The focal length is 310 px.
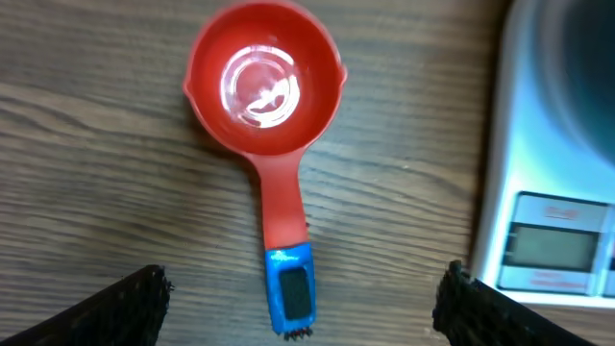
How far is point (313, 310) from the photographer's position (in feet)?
0.49

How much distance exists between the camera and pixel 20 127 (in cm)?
13.7

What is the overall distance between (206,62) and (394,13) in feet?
0.36

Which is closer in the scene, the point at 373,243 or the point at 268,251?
the point at 268,251

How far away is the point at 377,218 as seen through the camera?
171mm

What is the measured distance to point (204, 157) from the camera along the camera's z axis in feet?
0.50

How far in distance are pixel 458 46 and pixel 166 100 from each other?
0.544 ft

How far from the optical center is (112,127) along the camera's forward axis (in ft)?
0.47

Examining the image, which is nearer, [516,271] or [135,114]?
[135,114]

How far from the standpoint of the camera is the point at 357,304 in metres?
0.17

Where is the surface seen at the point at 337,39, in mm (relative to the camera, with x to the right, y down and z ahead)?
(15, -72, 168)

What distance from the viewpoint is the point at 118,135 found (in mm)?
145

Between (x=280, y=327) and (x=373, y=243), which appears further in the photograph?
(x=373, y=243)

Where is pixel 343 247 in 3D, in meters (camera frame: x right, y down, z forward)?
(0.018, 0.039, 0.167)

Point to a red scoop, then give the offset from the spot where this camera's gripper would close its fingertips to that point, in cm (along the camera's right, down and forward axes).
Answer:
(264,83), offset (-2.0, -7.6, 5.1)

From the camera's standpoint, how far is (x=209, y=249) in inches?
6.02

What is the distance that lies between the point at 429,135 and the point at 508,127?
0.04 meters

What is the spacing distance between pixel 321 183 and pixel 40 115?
0.13 m
